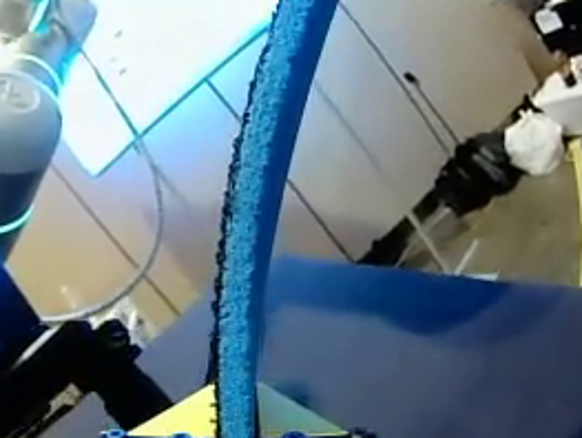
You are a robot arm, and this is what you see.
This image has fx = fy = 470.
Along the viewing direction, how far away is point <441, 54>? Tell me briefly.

Point <441, 54> lies at roughly 2.36 meters from the camera.

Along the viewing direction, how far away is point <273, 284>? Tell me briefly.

Point <273, 284> lies at roughly 0.75 meters from the camera.

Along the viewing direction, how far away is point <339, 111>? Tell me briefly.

Point <339, 111> lies at roughly 2.26 meters from the camera.

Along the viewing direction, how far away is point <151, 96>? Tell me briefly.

Point <151, 96> lies at roughly 1.56 meters from the camera.

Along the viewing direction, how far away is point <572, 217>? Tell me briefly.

Point <572, 217> lies at roughly 1.57 meters from the camera.

